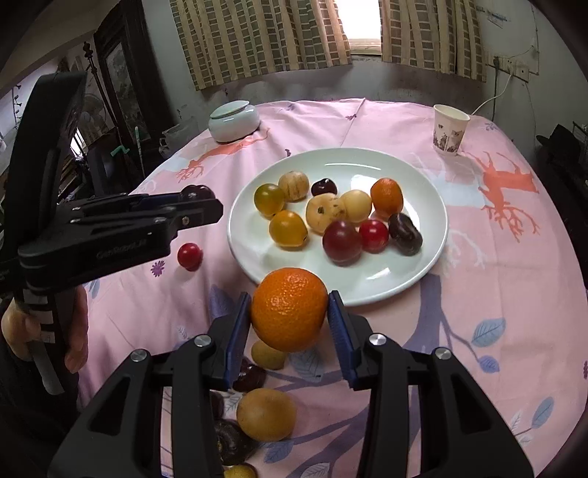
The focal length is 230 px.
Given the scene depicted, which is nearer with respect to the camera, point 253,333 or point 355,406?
point 355,406

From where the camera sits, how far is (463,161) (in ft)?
0.981

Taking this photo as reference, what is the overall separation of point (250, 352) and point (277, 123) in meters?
0.539

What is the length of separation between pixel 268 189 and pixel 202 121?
4.762 ft

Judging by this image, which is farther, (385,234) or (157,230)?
(385,234)

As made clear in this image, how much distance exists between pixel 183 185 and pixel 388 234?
1.307 ft

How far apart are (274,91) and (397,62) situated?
2.225 feet

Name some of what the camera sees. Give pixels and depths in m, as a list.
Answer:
- orange [289,309]: 0.103 m
- white plate [342,166]: 0.323 m

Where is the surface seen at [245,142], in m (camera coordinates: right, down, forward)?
(-0.107, -0.230, 0.490)

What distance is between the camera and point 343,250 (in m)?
0.207

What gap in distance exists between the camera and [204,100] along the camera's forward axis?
122.0 cm

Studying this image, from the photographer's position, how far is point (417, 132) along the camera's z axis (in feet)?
1.279

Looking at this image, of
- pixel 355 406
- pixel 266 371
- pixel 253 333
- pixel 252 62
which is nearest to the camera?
pixel 355 406

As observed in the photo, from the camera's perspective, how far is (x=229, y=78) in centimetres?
98.5

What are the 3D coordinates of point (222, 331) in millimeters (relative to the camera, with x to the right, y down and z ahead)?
(-27, 36, 82)

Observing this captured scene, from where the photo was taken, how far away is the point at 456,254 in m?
0.201

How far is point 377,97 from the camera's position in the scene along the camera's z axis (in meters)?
0.885

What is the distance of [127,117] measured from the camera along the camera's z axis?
1237mm
